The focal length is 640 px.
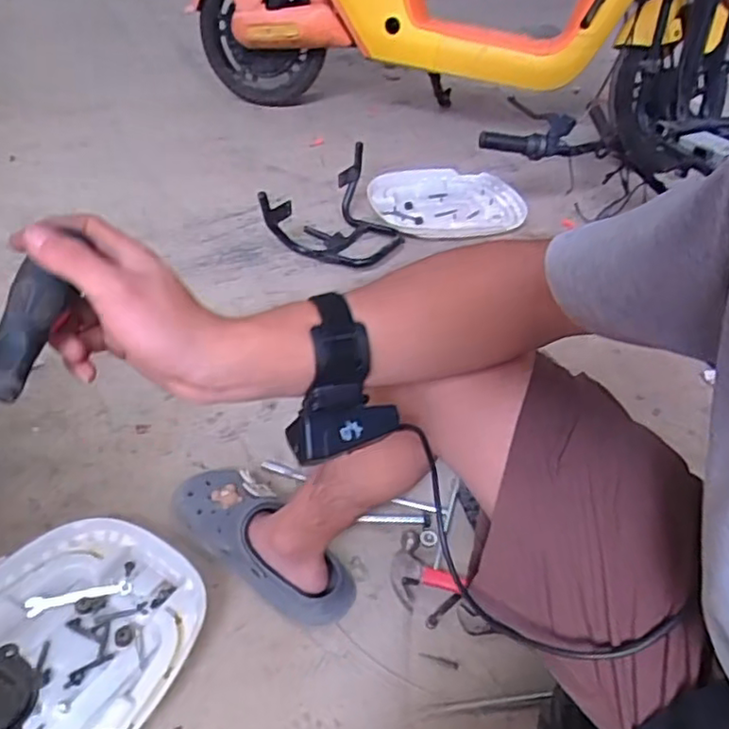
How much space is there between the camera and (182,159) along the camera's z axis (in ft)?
5.297

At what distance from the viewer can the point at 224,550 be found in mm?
787

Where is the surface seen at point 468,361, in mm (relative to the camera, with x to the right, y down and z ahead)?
(71, -2, 433)

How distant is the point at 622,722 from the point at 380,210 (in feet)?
4.110

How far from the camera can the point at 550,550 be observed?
47.2cm

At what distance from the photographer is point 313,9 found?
5.954ft

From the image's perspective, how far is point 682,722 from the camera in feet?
1.261

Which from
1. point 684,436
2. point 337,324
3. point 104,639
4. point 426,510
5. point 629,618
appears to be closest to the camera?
point 337,324

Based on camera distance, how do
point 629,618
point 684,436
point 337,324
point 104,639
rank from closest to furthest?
1. point 337,324
2. point 629,618
3. point 104,639
4. point 684,436

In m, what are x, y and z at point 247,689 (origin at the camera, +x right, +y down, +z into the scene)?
(-0.129, 0.361, 0.710)

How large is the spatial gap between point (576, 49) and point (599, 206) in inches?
15.77

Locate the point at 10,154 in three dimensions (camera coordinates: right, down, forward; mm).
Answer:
(-863, -513, 1561)

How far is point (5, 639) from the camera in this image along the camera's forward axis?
0.717m

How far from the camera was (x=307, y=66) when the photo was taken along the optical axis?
77.69 inches

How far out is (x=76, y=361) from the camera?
1.203 feet

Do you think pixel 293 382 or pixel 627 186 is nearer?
pixel 293 382

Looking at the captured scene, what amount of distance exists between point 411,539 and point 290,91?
1.610 m

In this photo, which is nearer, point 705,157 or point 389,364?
point 389,364

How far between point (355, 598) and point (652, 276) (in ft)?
1.952

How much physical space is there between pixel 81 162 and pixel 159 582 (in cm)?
116.6

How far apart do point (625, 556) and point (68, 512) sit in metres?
0.709

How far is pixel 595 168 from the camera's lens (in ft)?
5.411
